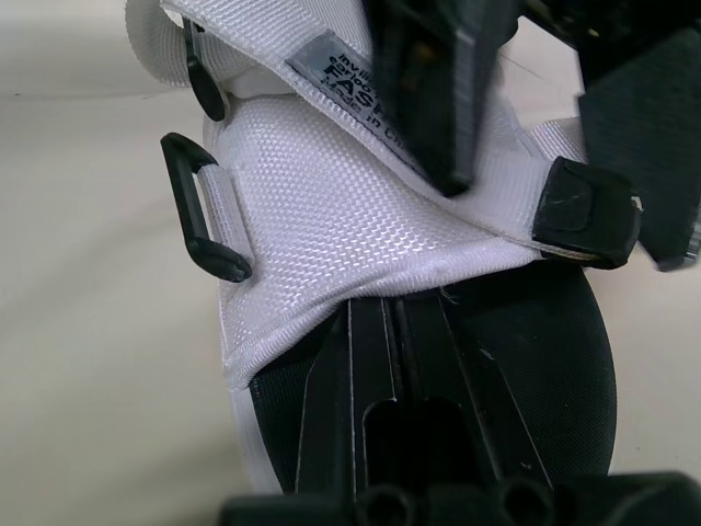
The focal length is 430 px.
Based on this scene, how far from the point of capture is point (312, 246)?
0.277 feet

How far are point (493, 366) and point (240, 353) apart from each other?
50 millimetres

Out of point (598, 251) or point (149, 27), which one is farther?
point (149, 27)

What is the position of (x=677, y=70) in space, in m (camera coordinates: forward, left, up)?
(0.076, -0.058, 0.035)

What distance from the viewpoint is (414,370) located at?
64 millimetres

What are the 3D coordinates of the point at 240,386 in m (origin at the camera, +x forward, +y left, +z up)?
(0.091, 0.024, -0.026)

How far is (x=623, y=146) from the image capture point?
3.22 inches

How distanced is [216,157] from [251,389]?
0.056 metres

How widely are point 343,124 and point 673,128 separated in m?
0.059

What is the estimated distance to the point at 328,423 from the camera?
6.0 cm

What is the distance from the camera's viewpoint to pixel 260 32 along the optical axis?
84mm

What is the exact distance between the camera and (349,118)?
0.257 feet

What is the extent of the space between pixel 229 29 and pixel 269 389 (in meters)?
0.074

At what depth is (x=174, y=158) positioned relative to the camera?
89 millimetres

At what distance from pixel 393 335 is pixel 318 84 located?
0.146 ft

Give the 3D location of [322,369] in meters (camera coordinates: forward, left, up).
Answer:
(0.068, 0.005, -0.017)

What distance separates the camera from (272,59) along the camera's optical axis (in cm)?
7.9

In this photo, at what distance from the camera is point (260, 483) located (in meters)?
0.085

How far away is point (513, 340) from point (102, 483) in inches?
3.54
